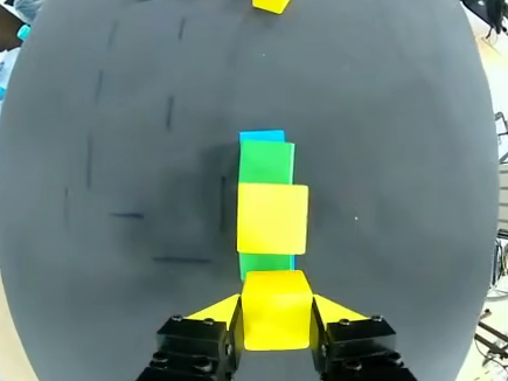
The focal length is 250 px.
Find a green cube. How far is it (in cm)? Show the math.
Pixel: (266, 161)
Edges: (239, 160), (293, 164)
Size in the image = sqrt((293 - 239)**2 + (164 - 160)**2) = 54 px
Actual size ~ 3.0 cm
Distance = focal length * actual size / size in the image = 250 * 3.0 / 54 = 13.9 cm
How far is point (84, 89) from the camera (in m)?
0.172
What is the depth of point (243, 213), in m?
0.105
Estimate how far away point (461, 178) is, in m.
0.211
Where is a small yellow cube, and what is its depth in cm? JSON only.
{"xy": [277, 296], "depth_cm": 10.0}
